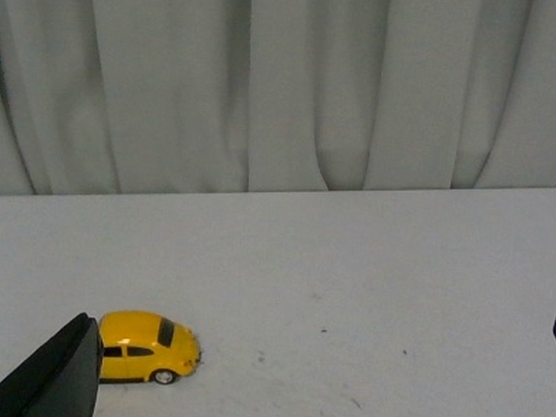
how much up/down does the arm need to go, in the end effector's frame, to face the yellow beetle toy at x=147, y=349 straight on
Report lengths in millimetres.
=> Down: 202 millimeters
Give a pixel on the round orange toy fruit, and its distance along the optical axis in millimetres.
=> Not in frame
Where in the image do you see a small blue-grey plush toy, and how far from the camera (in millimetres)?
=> Not found
